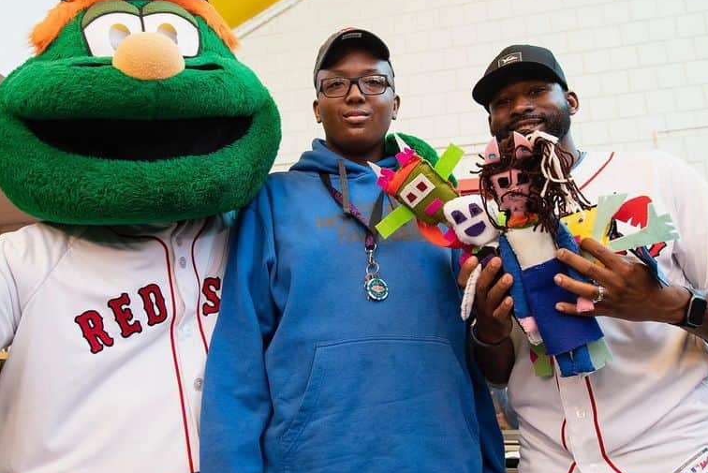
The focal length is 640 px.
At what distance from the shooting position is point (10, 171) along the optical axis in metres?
1.09

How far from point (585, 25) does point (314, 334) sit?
377 cm

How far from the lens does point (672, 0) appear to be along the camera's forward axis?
4.17 meters

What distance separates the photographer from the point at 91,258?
1.17 m

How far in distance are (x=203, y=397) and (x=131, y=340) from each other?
0.58 feet

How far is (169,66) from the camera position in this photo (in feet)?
3.68

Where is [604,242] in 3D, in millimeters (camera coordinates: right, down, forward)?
(404, 9, 1081)

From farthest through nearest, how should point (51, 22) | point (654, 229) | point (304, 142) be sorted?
point (304, 142) → point (51, 22) → point (654, 229)

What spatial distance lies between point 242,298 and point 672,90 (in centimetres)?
372

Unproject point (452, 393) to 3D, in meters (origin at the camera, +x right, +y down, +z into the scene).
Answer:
(0.17, 0.28, 1.15)

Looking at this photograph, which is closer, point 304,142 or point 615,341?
point 615,341

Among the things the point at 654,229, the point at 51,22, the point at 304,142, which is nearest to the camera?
the point at 654,229

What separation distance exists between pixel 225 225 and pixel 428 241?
427 mm

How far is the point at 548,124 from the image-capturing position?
1.40 m

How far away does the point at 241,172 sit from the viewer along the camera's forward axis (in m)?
1.18

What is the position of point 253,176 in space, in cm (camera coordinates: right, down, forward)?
(-20, -12, 123)

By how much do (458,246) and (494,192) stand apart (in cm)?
11

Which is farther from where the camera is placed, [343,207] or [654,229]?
[343,207]

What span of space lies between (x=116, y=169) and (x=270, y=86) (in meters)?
3.64

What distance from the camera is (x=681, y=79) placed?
404 centimetres

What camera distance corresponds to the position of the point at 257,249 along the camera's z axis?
122 cm

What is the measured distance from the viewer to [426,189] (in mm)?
1132
